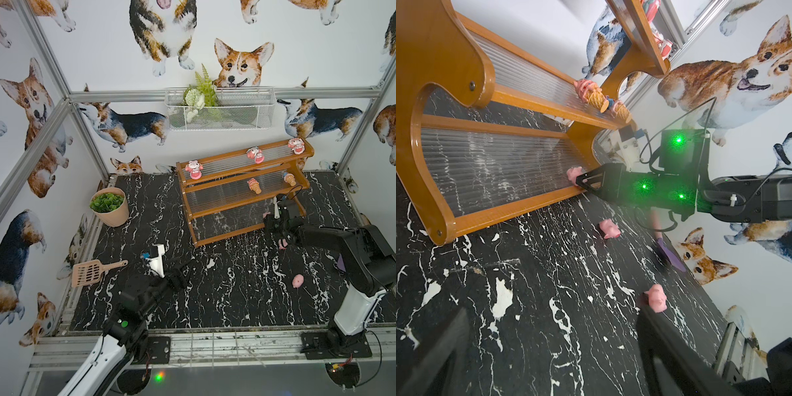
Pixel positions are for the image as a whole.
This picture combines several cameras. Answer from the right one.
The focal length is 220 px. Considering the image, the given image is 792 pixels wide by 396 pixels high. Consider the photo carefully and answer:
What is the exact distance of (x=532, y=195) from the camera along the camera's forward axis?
38.2 cm

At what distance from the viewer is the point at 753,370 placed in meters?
0.606

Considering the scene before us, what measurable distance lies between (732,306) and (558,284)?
633mm

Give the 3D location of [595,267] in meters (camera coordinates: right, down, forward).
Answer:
(-0.001, 0.115, 0.400)

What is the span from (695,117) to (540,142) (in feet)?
1.836

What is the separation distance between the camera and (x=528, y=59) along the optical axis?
316 millimetres

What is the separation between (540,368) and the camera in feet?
0.737

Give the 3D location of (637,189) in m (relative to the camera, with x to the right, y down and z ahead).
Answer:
(0.070, -0.015, 0.401)

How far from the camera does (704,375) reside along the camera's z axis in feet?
0.227

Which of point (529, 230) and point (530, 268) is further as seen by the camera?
point (529, 230)

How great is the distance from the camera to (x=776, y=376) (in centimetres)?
40.7

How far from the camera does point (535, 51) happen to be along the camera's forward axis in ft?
1.827

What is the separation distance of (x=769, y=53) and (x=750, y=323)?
0.712 meters

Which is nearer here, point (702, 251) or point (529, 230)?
point (529, 230)

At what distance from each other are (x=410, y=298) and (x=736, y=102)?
903 mm

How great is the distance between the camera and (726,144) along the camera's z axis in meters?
0.768

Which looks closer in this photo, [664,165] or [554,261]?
[554,261]
